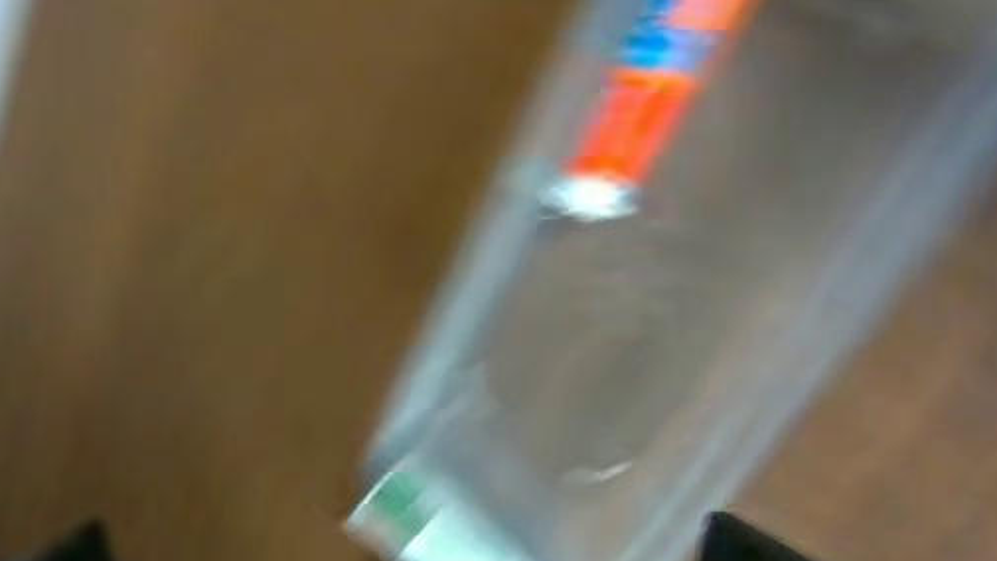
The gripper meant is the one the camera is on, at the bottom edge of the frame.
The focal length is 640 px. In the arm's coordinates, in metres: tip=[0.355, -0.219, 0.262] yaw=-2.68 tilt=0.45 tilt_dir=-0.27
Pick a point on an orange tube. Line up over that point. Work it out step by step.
Orange tube: pixel (646, 103)
Spot straight below the gripper: (580, 311)
Error right in the image ≈ 0.027 m
Error up in the image ≈ 0.102 m
Image right, in the arm's axes = (cos(yaw), sin(yaw)) = (cos(-2.68), sin(-2.68)) = (-0.895, -0.445)
Image up, in the arm's axes = (-sin(yaw), cos(yaw)) = (0.445, -0.895)
Move = error right · image right + error up · image up = 0.027 · (-0.895, -0.445) + 0.102 · (0.445, -0.895) = (0.021, -0.103) m
Target = tip + move = (0.355, -0.219) + (0.021, -0.103) = (0.376, -0.322) m
Length of the move = √(0.021² + (-0.103)²) = 0.105 m
Lined up before moving (within 0.02 m)? 0.105 ≥ 0.02, so no
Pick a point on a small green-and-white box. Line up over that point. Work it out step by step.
Small green-and-white box: pixel (451, 552)
Spot straight below the gripper: (580, 311)
Error right in the image ≈ -0.061 m
Error up in the image ≈ -0.137 m
Image right, in the arm's axes = (cos(yaw), sin(yaw)) = (cos(-2.68), sin(-2.68)) = (-0.895, -0.445)
Image up, in the arm's axes = (-sin(yaw), cos(yaw)) = (0.445, -0.895)
Move = error right · image right + error up · image up = -0.061 · (-0.895, -0.445) + (-0.137) · (0.445, -0.895) = (-0.006, 0.150) m
Target = tip + move = (0.355, -0.219) + (-0.006, 0.150) = (0.349, -0.069) m
Length of the move = √((-0.006)² + 0.150²) = 0.150 m
Lined up before moving (within 0.02 m)? 0.150 ≥ 0.02, so no
